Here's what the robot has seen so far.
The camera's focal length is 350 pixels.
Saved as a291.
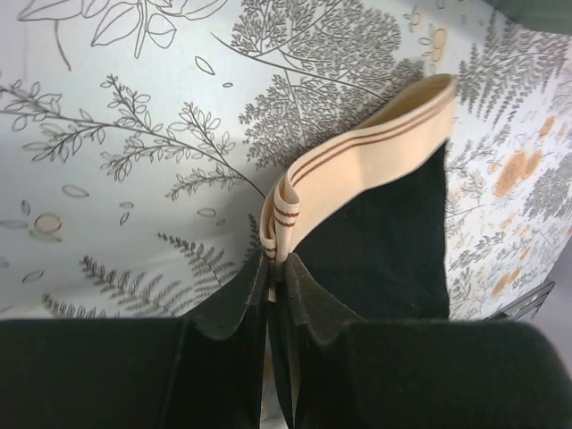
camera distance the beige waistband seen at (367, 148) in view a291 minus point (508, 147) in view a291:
-12.6 cm
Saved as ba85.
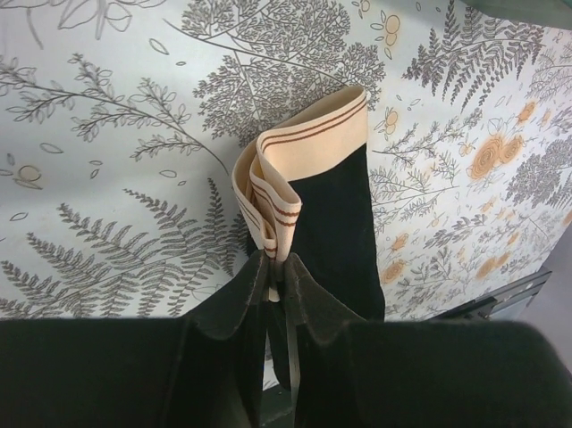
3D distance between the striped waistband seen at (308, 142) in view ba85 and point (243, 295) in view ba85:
11.9 cm
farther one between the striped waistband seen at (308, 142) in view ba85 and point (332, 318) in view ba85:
the striped waistband seen at (308, 142) in view ba85
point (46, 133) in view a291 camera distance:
10.6 cm
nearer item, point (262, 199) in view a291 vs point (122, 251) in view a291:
point (122, 251) in view a291
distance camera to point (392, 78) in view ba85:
22.3 cm
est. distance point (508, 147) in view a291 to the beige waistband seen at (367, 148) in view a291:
19.9 cm
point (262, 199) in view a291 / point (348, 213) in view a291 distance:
5.2 cm
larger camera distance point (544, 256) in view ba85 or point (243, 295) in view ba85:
point (544, 256) in view ba85
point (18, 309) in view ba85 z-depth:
17.4 cm
